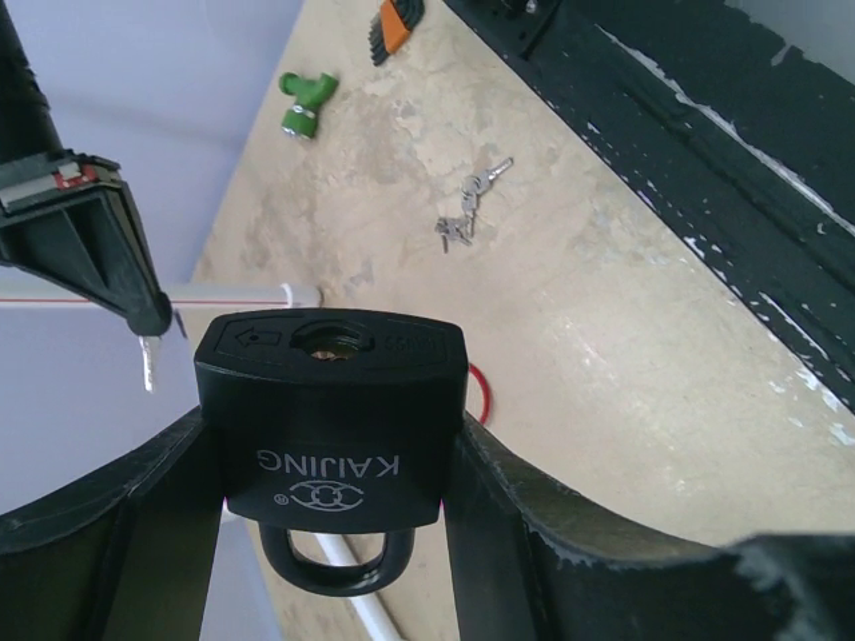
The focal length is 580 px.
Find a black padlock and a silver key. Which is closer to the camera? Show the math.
Black padlock: at (330, 383), depth ≈ 11.0 cm
Silver key: at (476, 186), depth ≈ 50.0 cm
Comparison: 11.0 < 50.0
Closer: black padlock
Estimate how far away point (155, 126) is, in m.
0.80
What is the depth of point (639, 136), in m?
0.38
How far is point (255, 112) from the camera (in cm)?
84.1
